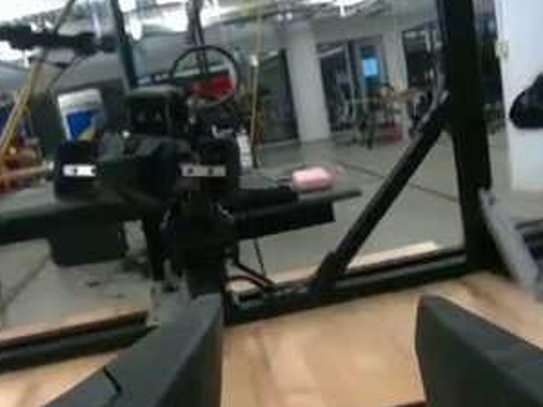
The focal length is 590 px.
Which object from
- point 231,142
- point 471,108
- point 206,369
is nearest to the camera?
point 206,369

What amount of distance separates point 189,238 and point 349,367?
22.6 cm

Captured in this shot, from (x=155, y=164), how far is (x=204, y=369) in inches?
17.87

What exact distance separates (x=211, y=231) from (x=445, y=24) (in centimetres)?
35.8

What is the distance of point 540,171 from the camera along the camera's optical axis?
342.4 cm

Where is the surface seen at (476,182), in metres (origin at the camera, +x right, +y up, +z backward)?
(0.251, 0.025, -0.720)

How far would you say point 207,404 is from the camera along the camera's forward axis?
8.7cm

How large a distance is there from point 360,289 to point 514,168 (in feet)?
10.104

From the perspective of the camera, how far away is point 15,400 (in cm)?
56.8

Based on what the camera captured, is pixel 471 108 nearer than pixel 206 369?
No

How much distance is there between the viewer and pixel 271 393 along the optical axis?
0.512 metres

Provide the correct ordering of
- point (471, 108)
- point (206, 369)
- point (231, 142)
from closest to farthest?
point (206, 369) < point (231, 142) < point (471, 108)

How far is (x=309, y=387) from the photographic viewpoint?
0.509m

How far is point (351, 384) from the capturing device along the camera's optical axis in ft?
1.660

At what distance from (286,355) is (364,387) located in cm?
10.5

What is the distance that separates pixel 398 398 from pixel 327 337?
144 millimetres

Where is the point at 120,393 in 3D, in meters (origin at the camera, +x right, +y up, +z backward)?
(-0.017, -0.022, -0.067)

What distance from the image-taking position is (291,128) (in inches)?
173.98

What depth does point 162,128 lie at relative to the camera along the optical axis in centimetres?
55.4

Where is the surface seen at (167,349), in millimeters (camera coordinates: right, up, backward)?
(-14, -20, -79)

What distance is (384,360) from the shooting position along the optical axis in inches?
21.17

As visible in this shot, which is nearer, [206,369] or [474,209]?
[206,369]
